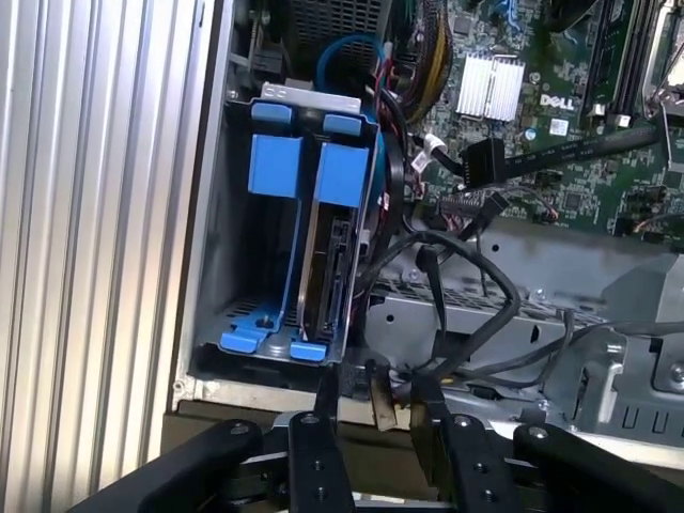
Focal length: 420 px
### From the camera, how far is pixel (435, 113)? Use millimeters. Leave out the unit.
318

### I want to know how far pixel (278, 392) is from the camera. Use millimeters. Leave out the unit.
185

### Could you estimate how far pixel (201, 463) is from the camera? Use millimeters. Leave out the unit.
90

